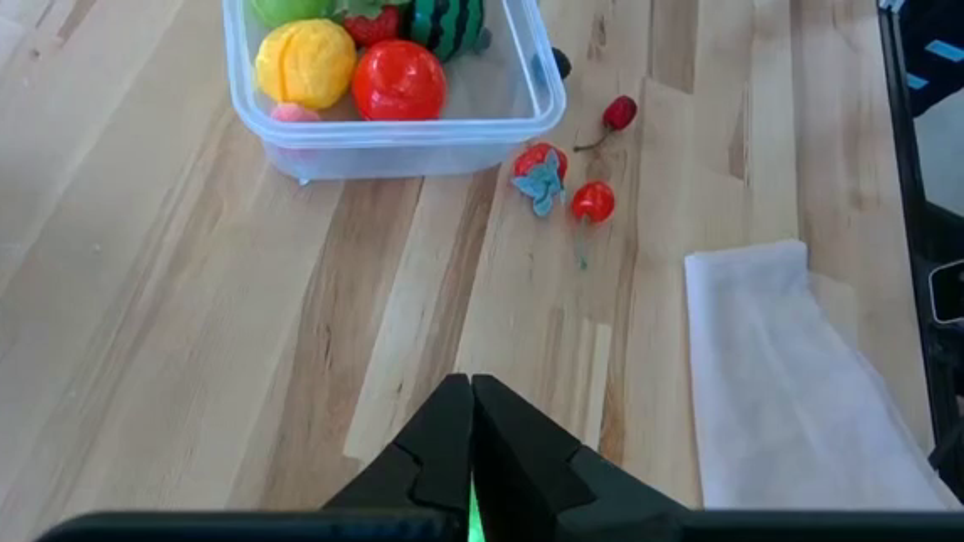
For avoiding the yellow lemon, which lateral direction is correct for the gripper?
Right
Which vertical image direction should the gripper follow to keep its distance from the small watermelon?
Down
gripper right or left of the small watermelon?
Right
